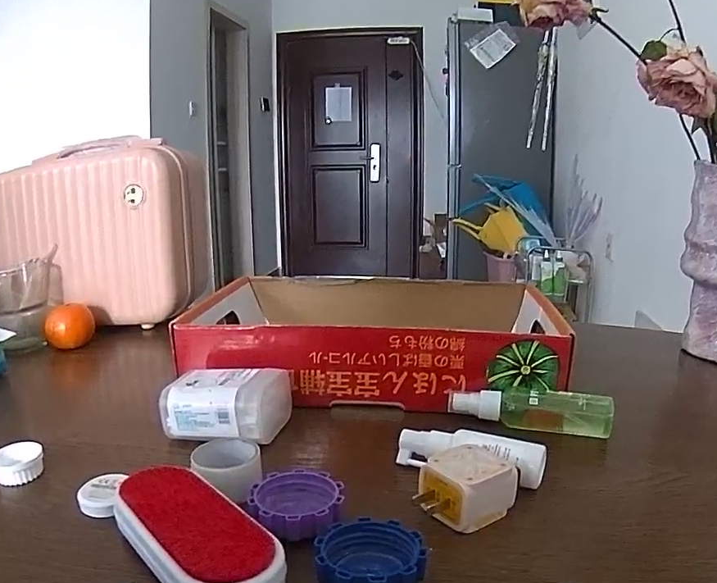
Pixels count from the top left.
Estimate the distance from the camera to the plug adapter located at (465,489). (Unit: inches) 12.1 inches
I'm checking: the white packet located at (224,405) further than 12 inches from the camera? Yes
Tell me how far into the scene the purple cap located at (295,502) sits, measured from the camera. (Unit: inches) 12.5 inches
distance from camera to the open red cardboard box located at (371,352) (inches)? 18.6 inches
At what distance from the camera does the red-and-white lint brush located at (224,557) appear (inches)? 9.8 inches
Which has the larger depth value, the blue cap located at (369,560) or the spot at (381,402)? The spot at (381,402)
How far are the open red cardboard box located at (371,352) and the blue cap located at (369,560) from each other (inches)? 8.6 inches
